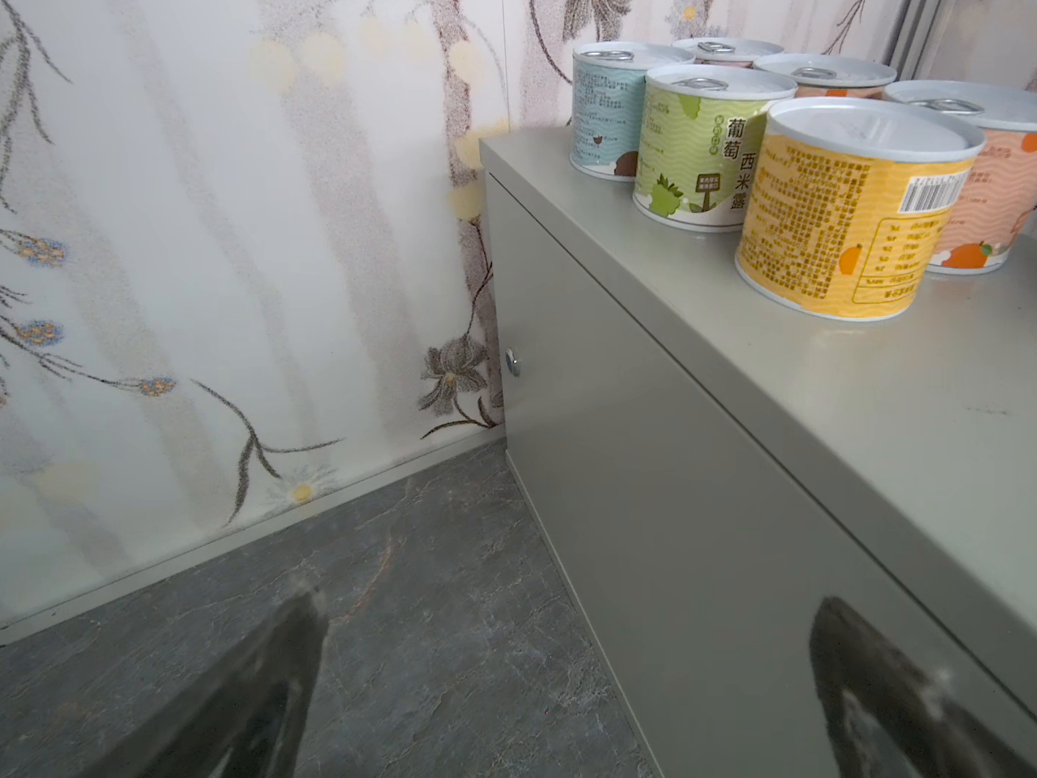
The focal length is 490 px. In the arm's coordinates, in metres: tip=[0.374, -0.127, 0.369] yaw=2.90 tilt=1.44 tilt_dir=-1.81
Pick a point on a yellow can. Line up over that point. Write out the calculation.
Yellow can: at (864, 165)
Spot straight below the gripper: (559, 646)
Error right in the image ≈ 0.103 m
Error up in the image ≈ 0.117 m
Image right, in the arm's axes = (cos(yaw), sin(yaw)) = (cos(2.90), sin(2.90)) = (-0.971, 0.239)
Image up, in the arm's axes = (-sin(yaw), cos(yaw)) = (-0.239, -0.971)
Move = error right × image right + error up × image up = 0.103 × (-0.971, 0.239) + 0.117 × (-0.239, -0.971) = (-0.128, -0.089) m
Target = tip + move = (0.374, -0.127) + (-0.128, -0.089) = (0.246, -0.216) m
Distance to move = √((-0.128)² + (-0.089)²) = 0.156 m
Lined up before moving (within 0.02 m)? 0.156 ≥ 0.02, so no
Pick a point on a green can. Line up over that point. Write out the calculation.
Green can: at (706, 104)
Spot straight below the gripper: (559, 646)
Error right in the image ≈ 0.068 m
Error up in the image ≈ 0.191 m
Image right, in the arm's axes = (cos(yaw), sin(yaw)) = (cos(2.90), sin(2.90)) = (-0.971, 0.239)
Image up, in the arm's axes = (-sin(yaw), cos(yaw)) = (-0.239, -0.971)
Move = error right × image right + error up × image up = 0.068 × (-0.971, 0.239) + 0.191 × (-0.239, -0.971) = (-0.112, -0.169) m
Target = tip + move = (0.374, -0.127) + (-0.112, -0.169) = (0.262, -0.296) m
Distance to move = √((-0.112)² + (-0.169)²) = 0.203 m
Lined up before moving (within 0.02 m)? 0.203 ≥ 0.02, so no
